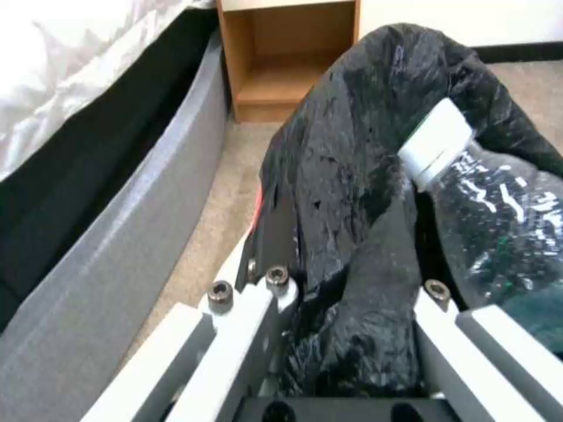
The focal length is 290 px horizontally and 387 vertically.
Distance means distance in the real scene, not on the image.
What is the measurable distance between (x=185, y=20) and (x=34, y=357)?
2.140 ft

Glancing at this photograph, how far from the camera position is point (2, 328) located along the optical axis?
0.368 m

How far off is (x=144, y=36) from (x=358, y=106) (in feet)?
1.834

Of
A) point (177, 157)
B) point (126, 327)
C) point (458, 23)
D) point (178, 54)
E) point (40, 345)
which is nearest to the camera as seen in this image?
point (40, 345)

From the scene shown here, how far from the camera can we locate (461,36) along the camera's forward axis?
103.3 centimetres

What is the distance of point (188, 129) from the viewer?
0.664m

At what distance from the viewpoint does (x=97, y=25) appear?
422mm

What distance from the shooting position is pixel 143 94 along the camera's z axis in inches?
22.70

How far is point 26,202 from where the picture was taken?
0.377 m

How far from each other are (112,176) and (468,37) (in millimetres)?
1200

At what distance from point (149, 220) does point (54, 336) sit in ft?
0.672

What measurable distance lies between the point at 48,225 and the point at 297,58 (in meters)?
0.906

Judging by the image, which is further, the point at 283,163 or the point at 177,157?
the point at 177,157

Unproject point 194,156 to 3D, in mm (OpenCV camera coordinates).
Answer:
(-212, -99, 696)

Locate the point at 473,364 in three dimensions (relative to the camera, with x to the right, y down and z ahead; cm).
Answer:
(4.5, 2.7, 6.6)

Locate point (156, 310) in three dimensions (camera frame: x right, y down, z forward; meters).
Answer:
(-0.259, 0.156, 0.591)

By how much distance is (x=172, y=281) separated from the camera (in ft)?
2.070

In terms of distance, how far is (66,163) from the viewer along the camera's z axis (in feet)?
1.395

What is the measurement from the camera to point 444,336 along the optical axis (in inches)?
2.89

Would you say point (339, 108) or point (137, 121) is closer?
point (339, 108)

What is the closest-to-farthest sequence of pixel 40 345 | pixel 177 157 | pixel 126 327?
pixel 40 345 < pixel 126 327 < pixel 177 157

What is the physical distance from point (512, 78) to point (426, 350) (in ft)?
4.120
